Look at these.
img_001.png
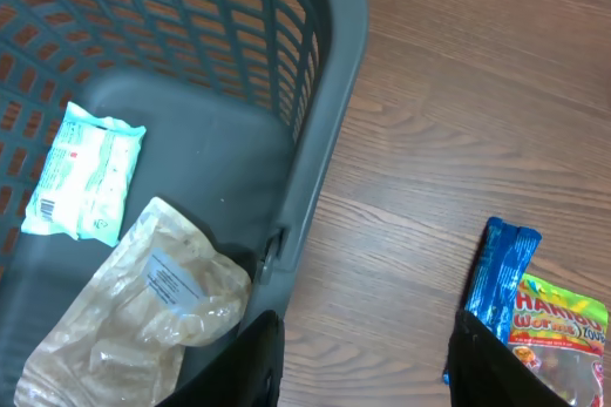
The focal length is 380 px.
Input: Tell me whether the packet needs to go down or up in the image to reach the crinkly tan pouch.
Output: Down.
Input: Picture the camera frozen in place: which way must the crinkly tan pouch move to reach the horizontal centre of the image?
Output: Right.
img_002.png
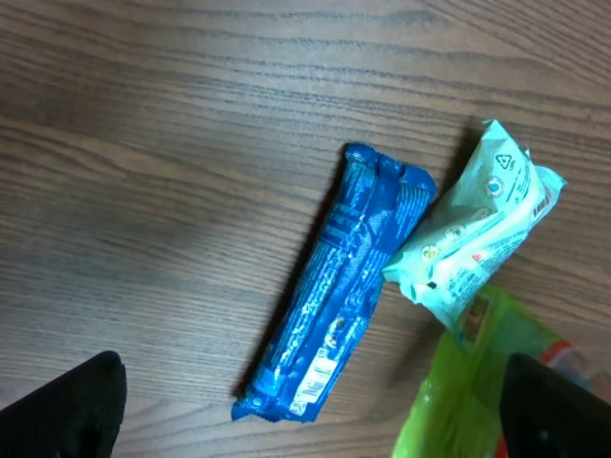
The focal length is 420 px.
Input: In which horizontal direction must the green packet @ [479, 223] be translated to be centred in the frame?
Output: Left.
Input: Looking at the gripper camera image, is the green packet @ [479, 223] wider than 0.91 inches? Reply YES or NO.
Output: YES.
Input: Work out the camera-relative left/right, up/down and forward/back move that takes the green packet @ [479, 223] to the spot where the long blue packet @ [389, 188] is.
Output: Left by 2 inches, then up by 1 inch, then forward by 0 inches.
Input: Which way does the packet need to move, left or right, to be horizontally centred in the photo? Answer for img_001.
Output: Right.
